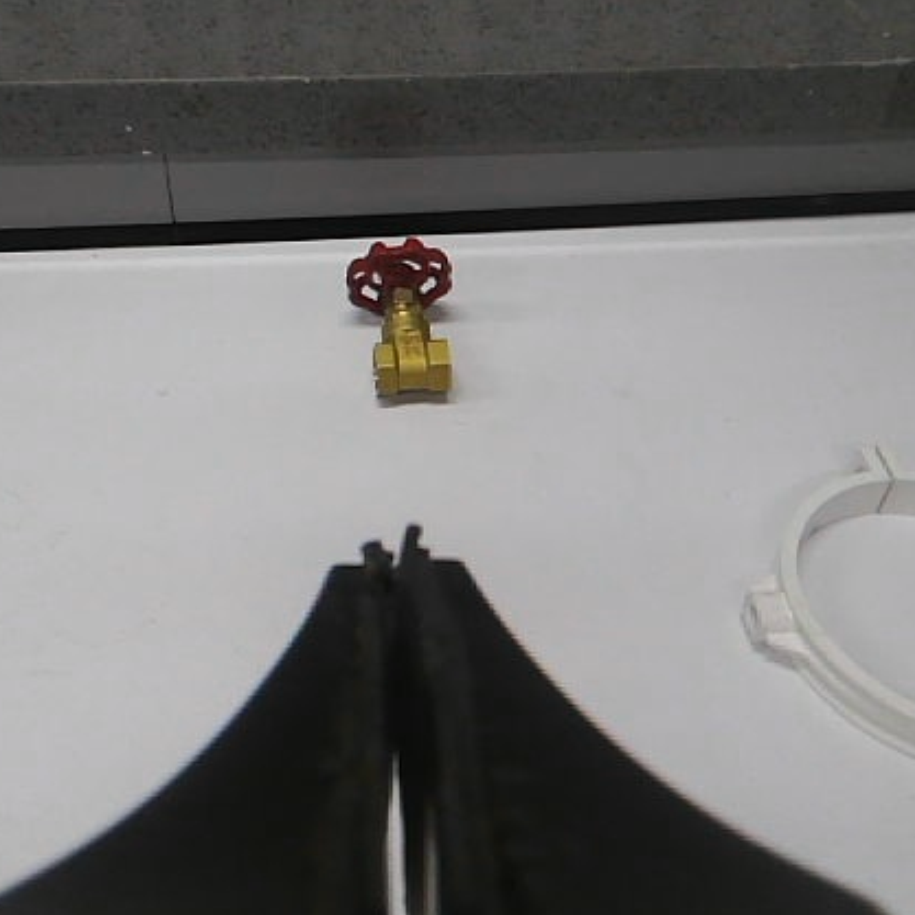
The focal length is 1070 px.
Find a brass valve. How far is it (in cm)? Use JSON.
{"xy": [411, 358], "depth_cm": 48.4}
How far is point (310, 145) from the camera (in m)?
0.549
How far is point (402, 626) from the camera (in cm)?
11.7
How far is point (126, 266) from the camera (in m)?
0.573
